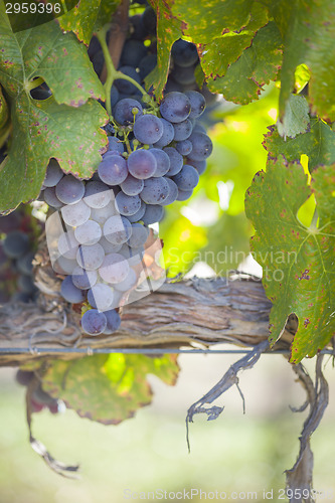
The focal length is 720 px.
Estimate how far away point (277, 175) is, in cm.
34.8
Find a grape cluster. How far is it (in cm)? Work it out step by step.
Pixel: (124, 201)
Endpoints: (81, 326), (178, 93)
Apparent size = sqrt((178 - 81)^2 + (326 - 93)^2) = 252 px
Real size ≈ 12.4 cm
Distance from the camera = focal length * real size / apparent size = 720 * 12.4 / 252 = 35.4 cm
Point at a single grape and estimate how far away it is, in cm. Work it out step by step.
Pixel: (142, 164)
Endpoints: (136, 150), (146, 178)
Apparent size = sqrt((146 - 136)^2 + (178 - 150)^2) = 30 px
Real size ≈ 1.4 cm
Distance from the camera = focal length * real size / apparent size = 720 * 1.4 / 30 = 33.6 cm
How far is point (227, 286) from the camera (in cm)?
42.4
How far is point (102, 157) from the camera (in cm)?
33.9
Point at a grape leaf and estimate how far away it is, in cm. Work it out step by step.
Pixel: (108, 383)
Endpoints: (44, 389), (177, 375)
Apparent size = sqrt((177 - 44)^2 + (389 - 375)^2) = 134 px
Real size ≈ 8.6 cm
Distance from the camera = focal length * real size / apparent size = 720 * 8.6 / 134 = 46.2 cm
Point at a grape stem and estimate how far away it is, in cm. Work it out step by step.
Pixel: (113, 71)
Endpoints: (101, 29), (111, 116)
Apparent size = sqrt((111 - 101)^2 + (116 - 29)^2) = 88 px
Real size ≈ 4.4 cm
Distance from the camera = focal length * real size / apparent size = 720 * 4.4 / 88 = 36.0 cm
